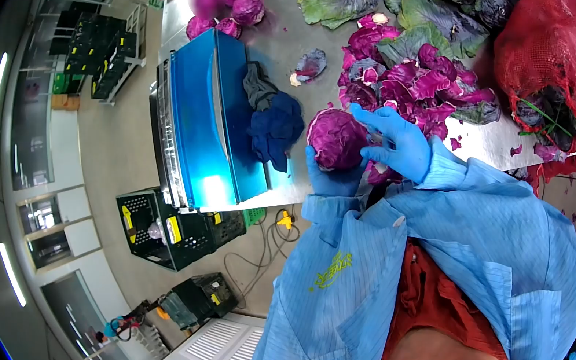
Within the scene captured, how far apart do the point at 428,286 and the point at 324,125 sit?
0.291 metres

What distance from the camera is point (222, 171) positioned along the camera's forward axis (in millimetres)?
534

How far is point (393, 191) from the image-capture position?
1.285 feet

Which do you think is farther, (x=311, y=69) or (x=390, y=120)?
(x=311, y=69)

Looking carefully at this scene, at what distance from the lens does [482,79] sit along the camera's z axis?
1.170 ft

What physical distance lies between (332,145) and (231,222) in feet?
3.285

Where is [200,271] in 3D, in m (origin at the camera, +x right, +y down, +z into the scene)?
(-0.875, 0.905, 1.989)

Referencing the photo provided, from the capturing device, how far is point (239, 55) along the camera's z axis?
1.975 feet

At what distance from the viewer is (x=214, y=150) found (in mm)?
534

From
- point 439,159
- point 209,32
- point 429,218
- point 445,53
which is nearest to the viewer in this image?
point 429,218

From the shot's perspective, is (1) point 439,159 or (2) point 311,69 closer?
(1) point 439,159

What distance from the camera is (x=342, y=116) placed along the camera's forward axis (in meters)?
0.360

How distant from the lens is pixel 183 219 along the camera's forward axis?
948 millimetres

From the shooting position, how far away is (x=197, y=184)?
22.81 inches

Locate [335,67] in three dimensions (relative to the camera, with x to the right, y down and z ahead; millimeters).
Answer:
(124, -301, 538)

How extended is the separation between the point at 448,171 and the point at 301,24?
0.560 m

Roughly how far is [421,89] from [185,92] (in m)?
0.601

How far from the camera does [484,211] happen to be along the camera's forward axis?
18.6 cm

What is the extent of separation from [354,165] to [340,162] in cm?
4.6

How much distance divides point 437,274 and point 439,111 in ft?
1.328

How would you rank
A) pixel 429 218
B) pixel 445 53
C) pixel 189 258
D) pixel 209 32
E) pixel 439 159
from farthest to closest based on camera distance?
pixel 189 258
pixel 209 32
pixel 445 53
pixel 439 159
pixel 429 218

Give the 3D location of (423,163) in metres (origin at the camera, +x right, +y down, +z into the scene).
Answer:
(0.192, -0.022, 0.277)

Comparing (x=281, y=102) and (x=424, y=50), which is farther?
(x=281, y=102)
